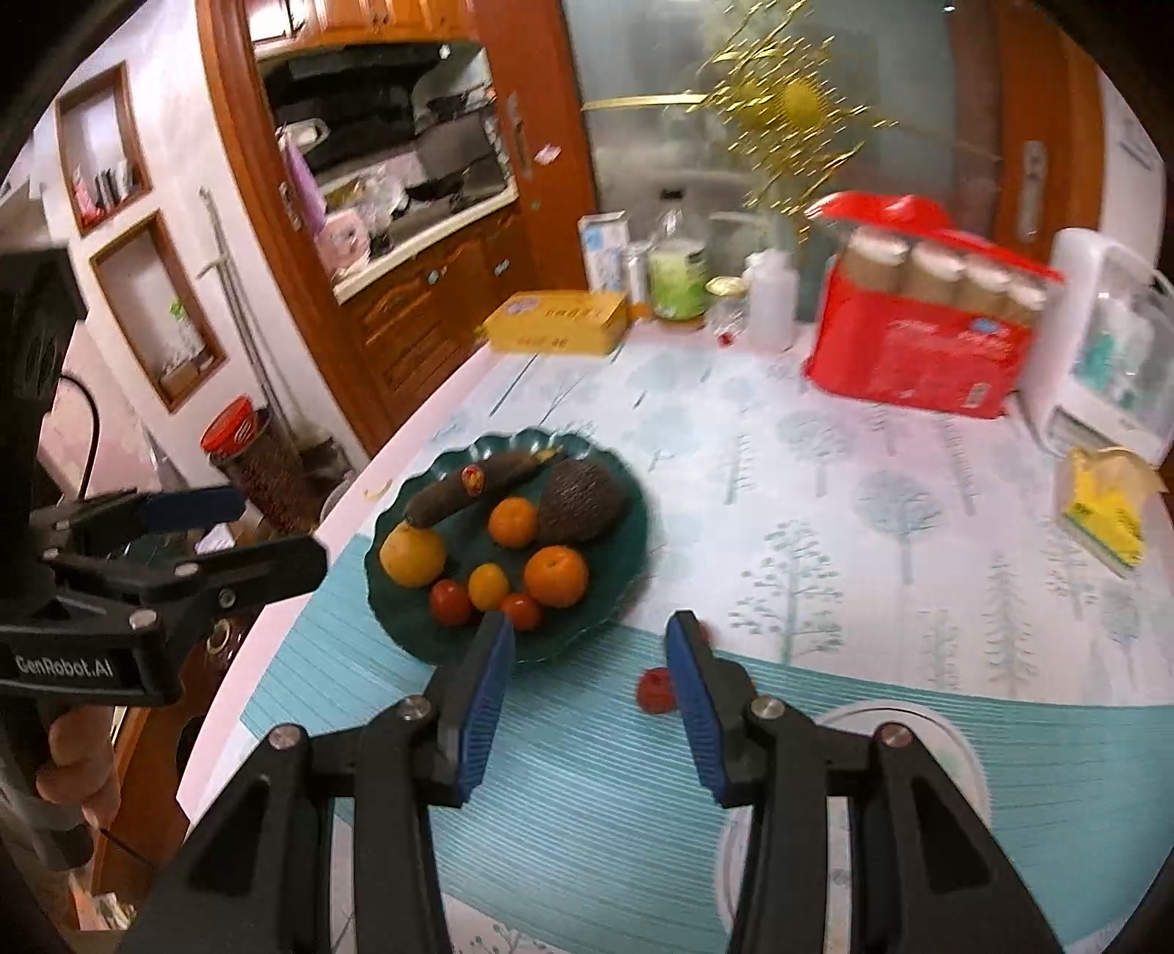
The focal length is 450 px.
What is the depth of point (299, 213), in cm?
76.2
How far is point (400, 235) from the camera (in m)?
1.22
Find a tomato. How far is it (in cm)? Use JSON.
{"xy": [450, 604], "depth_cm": 31.0}
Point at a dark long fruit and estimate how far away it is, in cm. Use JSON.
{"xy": [486, 478], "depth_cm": 37.9}
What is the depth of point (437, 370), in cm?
150.8
